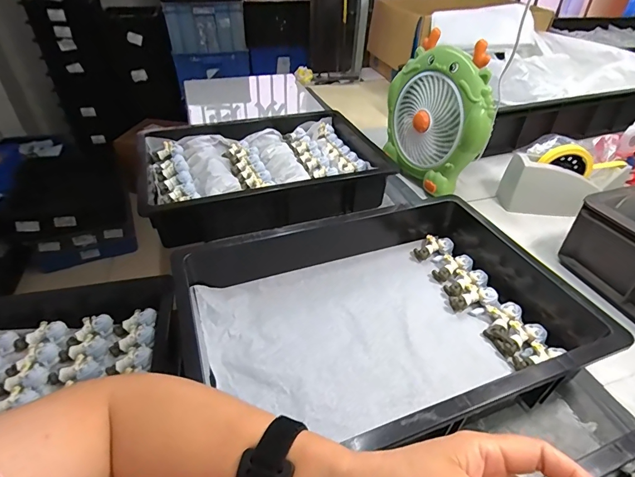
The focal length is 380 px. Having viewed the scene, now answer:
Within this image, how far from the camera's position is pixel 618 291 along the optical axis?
1.706ft

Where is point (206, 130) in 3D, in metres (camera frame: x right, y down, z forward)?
(-0.247, -0.242, 0.840)

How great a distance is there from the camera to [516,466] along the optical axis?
0.700 ft

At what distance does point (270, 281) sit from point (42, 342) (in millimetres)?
354

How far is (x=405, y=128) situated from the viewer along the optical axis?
78.0cm

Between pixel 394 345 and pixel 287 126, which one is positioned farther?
pixel 287 126

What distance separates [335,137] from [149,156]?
1.330ft

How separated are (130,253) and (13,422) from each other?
2.057 m

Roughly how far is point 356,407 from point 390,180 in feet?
1.520

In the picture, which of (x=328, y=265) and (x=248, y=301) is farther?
(x=328, y=265)

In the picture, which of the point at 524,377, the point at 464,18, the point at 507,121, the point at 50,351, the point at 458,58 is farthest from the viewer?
the point at 464,18

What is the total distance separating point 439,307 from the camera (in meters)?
0.517

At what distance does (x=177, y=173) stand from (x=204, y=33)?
188.6 centimetres

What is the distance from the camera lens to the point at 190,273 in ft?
1.583

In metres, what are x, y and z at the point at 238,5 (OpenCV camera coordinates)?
(-0.405, -1.194, 1.933)

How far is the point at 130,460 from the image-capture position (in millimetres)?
249

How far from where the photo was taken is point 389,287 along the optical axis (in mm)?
543

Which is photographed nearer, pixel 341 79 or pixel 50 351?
pixel 50 351

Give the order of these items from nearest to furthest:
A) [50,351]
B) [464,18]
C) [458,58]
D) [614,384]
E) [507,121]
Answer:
[614,384] → [50,351] → [458,58] → [507,121] → [464,18]

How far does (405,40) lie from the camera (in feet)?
4.238

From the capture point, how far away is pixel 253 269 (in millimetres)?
520

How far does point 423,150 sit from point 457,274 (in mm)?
328

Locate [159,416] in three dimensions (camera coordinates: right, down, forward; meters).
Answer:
(-0.107, 0.121, 0.255)
